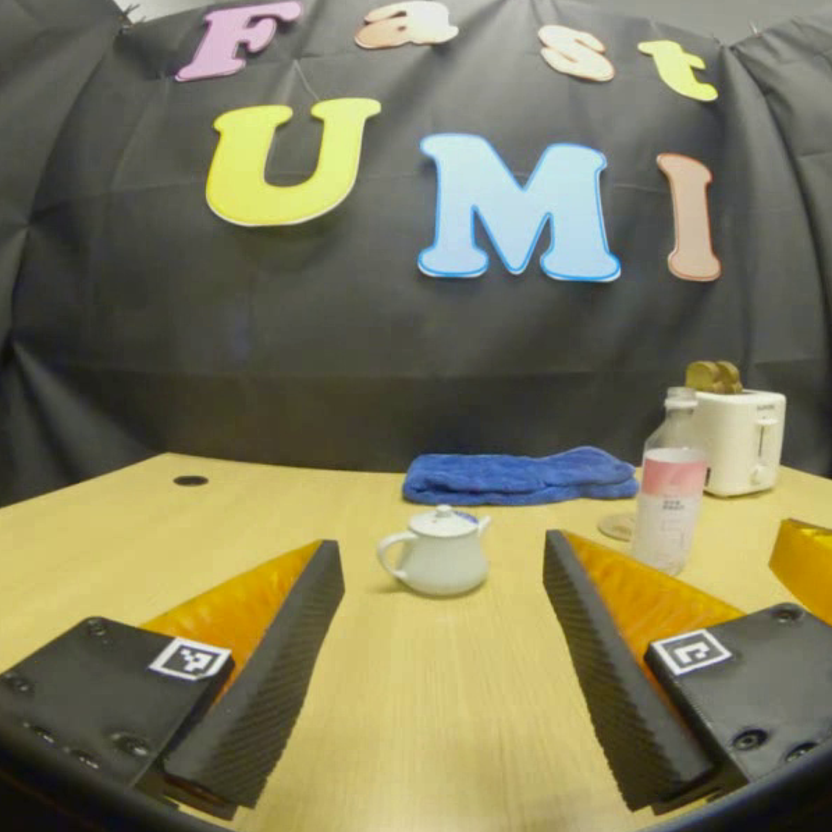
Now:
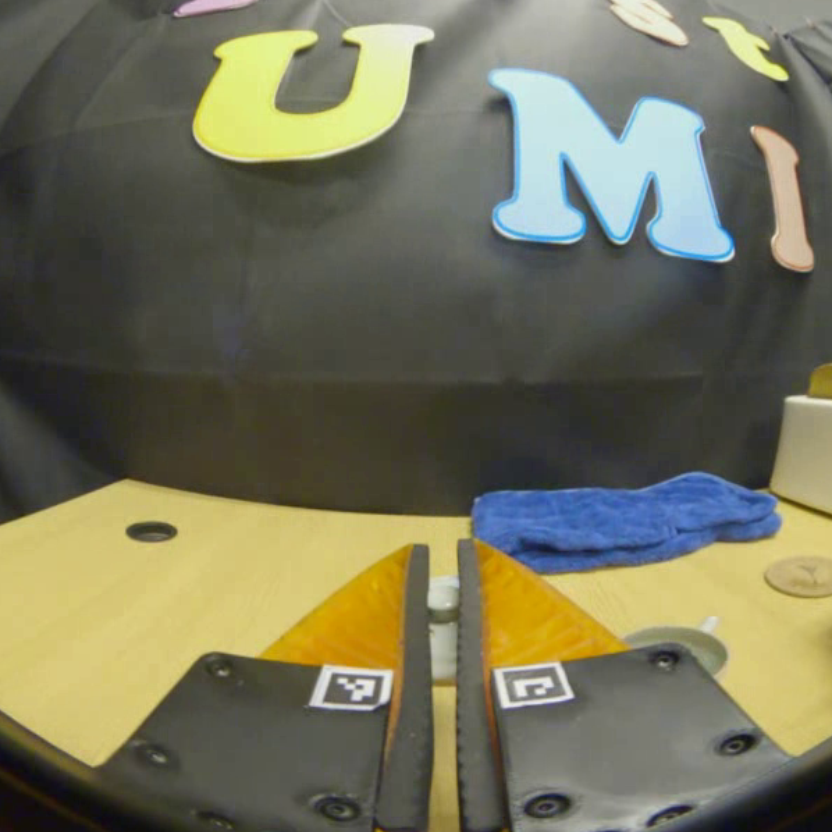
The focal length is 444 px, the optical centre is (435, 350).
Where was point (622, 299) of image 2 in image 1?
[521, 315]
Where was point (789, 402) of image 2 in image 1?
[674, 393]
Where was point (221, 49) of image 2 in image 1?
[219, 122]
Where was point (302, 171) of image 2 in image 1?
[287, 231]
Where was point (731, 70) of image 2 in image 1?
[654, 98]
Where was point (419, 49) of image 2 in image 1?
[369, 122]
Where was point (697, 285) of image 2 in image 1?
[587, 301]
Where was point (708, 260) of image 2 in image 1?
[595, 281]
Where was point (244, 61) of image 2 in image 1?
[237, 136]
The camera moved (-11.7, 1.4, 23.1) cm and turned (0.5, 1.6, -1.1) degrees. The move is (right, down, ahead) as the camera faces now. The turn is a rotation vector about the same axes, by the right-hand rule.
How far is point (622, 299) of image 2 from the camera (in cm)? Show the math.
Same point in image 1: (521, 315)
Lens distortion: too large to triangulate
Depth ≈ 54.5 cm
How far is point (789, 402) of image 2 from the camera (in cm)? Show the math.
Same point in image 1: (674, 393)
Lens distortion: too large to triangulate
Depth ≈ 50.8 cm
